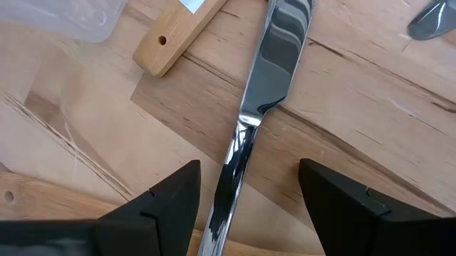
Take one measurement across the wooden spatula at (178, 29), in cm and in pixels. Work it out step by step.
True span ≈ 2.0 cm
Endpoints: (160, 14), (192, 41)
Span in pixels = √((192 - 160)² + (41 - 14)²) = 42 px
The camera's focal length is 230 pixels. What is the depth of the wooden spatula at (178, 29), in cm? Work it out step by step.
Depth = focal length · true span / span in pixels = 230 · 2.0 / 42 = 11.0 cm
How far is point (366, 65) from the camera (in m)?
0.095
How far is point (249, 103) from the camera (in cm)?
10.5
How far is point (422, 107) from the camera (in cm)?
9.2
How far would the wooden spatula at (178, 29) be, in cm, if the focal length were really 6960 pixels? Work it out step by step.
Depth = focal length · true span / span in pixels = 6960 · 2.0 / 42 = 331.4 cm
